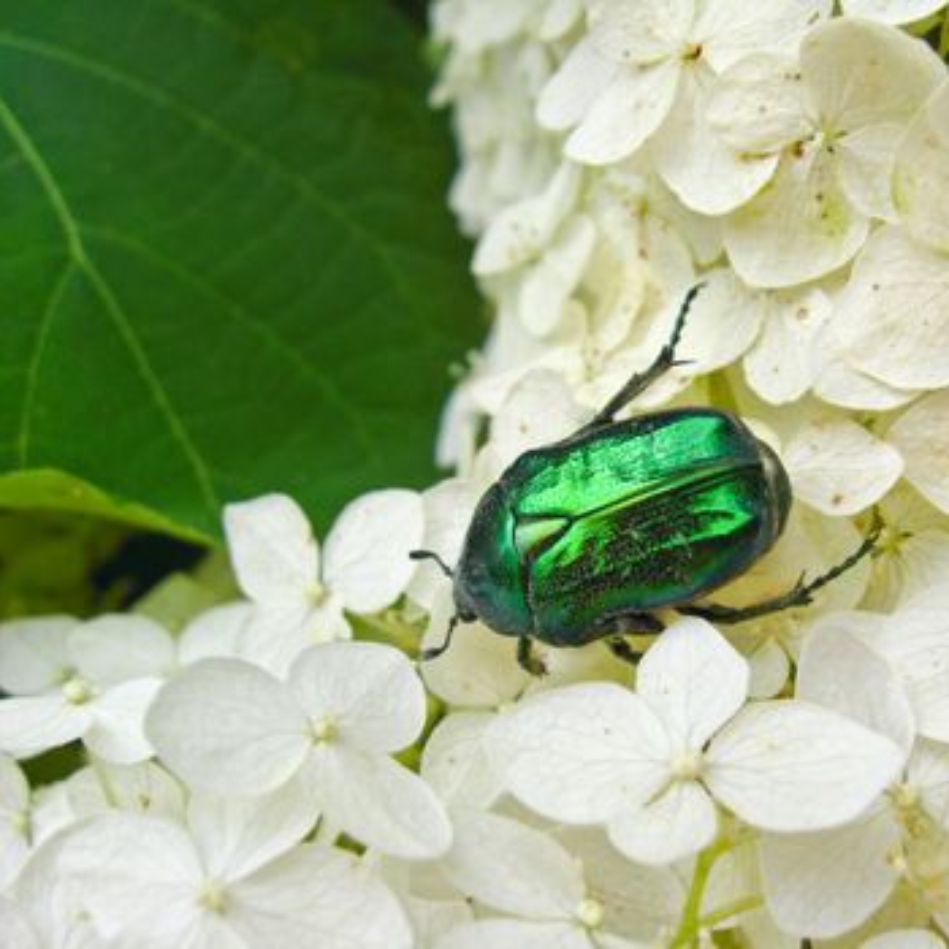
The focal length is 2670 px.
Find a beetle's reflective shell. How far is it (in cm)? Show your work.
Location: (619, 524)
Opposite edges: (456, 589), (782, 465)
Size in pixels = sqrt((782 - 456)**2 + (589 - 465)**2) = 349 px
True size ~ 1.8 cm
Distance from the camera = focal length * true size / size in pixels = 2670 * 1.8 / 349 = 13.8 cm
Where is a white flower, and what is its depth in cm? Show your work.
Location: (687, 755)
Opposite edges: (497, 744), (898, 760)
Size in pixels = sqrt((898 - 497)**2 + (760 - 744)**2) = 401 px
True size ~ 1.9 cm
Distance from the camera = focal length * true size / size in pixels = 2670 * 1.9 / 401 = 12.7 cm
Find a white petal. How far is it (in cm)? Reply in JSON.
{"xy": [798, 765], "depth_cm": 12.7}
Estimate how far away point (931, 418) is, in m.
0.137
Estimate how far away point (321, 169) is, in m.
0.179
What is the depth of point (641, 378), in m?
0.146
